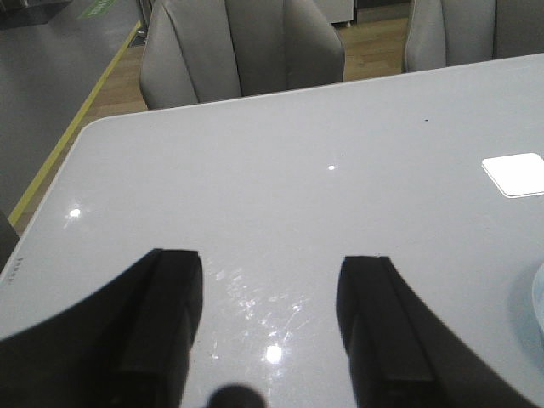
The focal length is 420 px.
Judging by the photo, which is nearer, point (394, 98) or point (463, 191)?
point (463, 191)

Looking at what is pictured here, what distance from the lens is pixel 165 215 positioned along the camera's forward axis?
0.59 metres

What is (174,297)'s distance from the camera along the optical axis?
0.09m

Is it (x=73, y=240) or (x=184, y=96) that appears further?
(x=184, y=96)

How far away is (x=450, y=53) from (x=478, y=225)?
620 millimetres

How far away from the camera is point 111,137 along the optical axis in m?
0.78

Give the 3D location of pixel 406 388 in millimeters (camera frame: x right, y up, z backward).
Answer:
(23, -34, -71)

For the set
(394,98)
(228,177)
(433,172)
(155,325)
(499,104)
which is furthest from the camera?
(394,98)

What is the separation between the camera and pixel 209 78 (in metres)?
1.06

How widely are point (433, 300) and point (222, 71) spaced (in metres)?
0.82

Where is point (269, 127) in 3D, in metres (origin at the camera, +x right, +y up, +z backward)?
(-0.005, 0.101, -0.737)

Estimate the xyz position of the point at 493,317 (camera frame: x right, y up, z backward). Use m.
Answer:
(0.212, -0.127, -0.404)

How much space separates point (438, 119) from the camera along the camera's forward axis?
685 mm

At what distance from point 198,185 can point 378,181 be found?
0.872 feet

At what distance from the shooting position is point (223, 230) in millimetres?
549

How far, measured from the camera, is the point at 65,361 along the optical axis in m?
0.07

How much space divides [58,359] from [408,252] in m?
0.46

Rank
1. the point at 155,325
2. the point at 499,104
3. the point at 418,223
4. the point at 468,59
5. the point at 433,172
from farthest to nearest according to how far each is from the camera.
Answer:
1. the point at 468,59
2. the point at 499,104
3. the point at 433,172
4. the point at 418,223
5. the point at 155,325

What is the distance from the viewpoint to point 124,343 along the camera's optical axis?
0.08 meters

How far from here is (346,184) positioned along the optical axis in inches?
23.23

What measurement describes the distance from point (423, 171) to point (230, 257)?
11.63 inches

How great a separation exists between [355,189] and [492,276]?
0.655 ft

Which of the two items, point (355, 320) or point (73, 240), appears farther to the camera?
point (73, 240)
